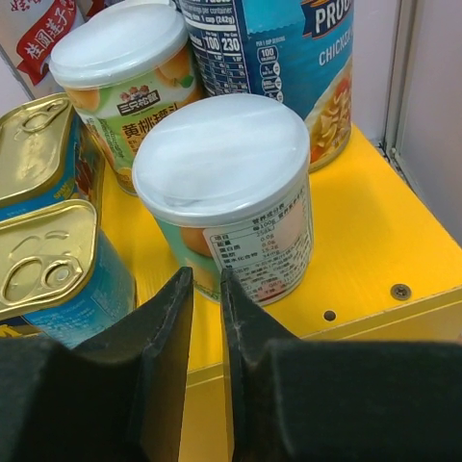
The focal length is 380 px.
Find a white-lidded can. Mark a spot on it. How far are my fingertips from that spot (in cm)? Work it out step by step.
Where the fingertips would meet: at (206, 278), depth ≈ 14.9 cm
White-lidded can: at (221, 166), depth ≈ 13.1 cm
Ahead = object depth - fingertip depth = 13.1 - 14.9 = -1.8 cm
Right of the fingertips ≈ 0.6 cm
Down from the fingertips ≈ -4.1 cm
Straight-line distance = √(ahead² + right² + down²) = √((-1.8)² + 0.6² + (-4.1)²) = 4.5 cm
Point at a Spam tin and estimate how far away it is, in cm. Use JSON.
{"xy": [36, 273], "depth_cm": 14.9}
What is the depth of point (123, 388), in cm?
4.8
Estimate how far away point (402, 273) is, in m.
0.165
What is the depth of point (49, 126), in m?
0.229
